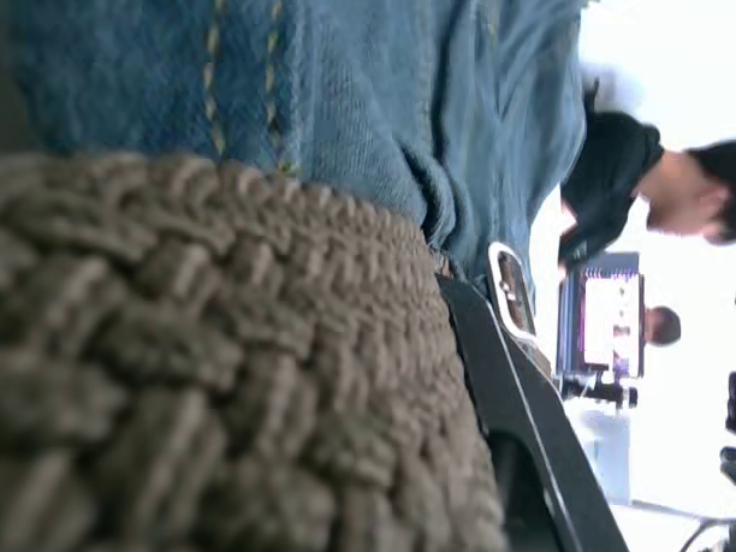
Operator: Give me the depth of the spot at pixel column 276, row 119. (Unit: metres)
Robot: About 0.070 m from the camera.
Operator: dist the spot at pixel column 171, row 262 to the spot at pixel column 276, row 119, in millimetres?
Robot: Roughly 29 mm in a straight line.
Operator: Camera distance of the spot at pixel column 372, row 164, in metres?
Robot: Roughly 0.092 m from the viewpoint.
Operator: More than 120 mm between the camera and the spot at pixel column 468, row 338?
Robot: No.
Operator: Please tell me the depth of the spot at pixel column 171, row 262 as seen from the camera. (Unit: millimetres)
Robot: The camera is 52 mm from the spot at pixel column 171, row 262.
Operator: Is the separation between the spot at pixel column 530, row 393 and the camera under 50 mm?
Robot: No.
